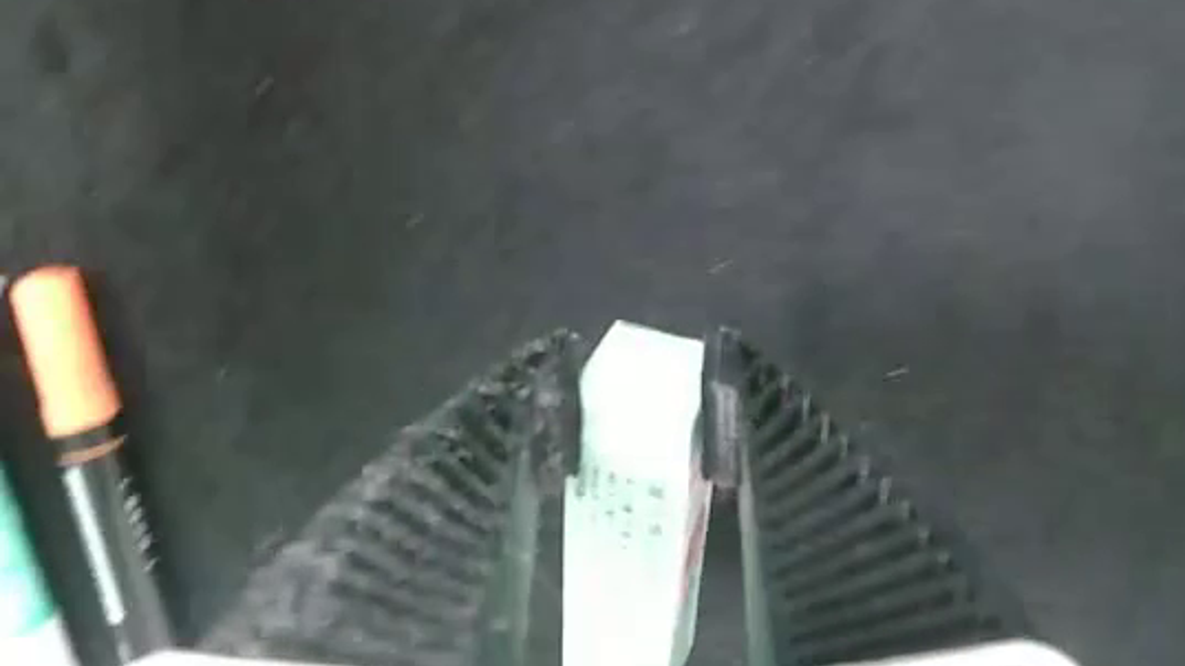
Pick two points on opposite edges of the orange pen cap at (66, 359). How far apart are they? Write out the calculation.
Physical span ~ 3.0 cm
Opposite edges: (40, 268), (87, 432)
Span in pixels = sqrt((87 - 40)**2 + (432 - 268)**2) = 171 px
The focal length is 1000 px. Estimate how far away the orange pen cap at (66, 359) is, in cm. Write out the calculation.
Distance from the camera = focal length * physical span / span in pixels = 1000 * 3.0 / 171 = 17.5 cm
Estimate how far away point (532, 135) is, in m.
0.174
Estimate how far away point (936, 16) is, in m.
0.173
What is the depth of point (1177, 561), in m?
0.191
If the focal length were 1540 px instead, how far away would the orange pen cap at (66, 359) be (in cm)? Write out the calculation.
Distance from the camera = focal length * physical span / span in pixels = 1540 * 3.0 / 171 = 27.0 cm
